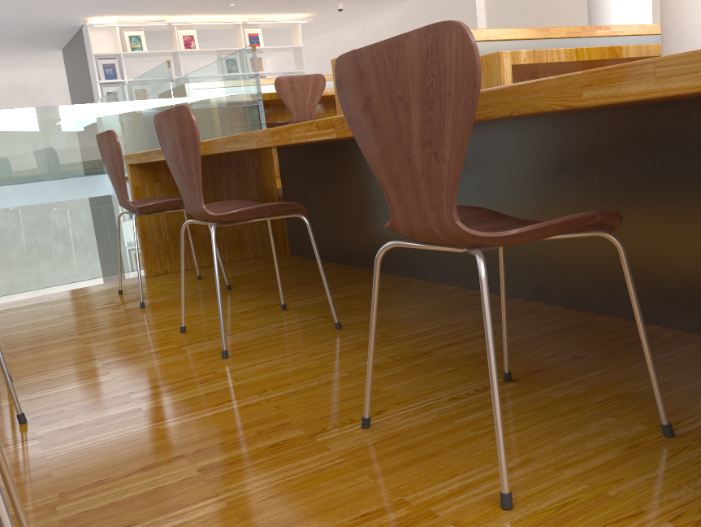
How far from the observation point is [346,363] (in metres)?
1.82

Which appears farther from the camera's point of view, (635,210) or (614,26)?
(614,26)

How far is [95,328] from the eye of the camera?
2559 mm

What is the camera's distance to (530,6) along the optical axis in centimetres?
810

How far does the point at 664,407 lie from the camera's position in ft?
3.94

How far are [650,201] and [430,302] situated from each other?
81cm

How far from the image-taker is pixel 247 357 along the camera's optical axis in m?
1.98

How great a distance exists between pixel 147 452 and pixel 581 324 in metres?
1.16

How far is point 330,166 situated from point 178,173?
3.98ft

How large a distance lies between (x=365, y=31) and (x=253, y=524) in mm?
10824

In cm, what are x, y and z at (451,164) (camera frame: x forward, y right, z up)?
(106, 15, 14)

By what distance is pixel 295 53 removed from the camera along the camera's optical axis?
1043 cm

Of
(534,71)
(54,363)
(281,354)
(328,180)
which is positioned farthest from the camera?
(328,180)

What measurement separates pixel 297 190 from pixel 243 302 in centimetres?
102

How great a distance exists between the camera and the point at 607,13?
498 cm

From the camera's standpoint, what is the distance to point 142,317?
2660mm

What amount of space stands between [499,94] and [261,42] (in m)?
9.35

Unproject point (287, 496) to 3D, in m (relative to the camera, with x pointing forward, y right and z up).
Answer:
(1.15, -0.10, -0.37)

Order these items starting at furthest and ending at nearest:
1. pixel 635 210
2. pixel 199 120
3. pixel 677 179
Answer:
1. pixel 199 120
2. pixel 635 210
3. pixel 677 179

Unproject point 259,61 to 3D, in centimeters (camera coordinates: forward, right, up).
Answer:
(997, -125, 277)

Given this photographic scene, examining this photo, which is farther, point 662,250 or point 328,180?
point 328,180

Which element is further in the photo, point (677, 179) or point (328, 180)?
point (328, 180)

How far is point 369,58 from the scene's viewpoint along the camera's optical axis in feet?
3.73
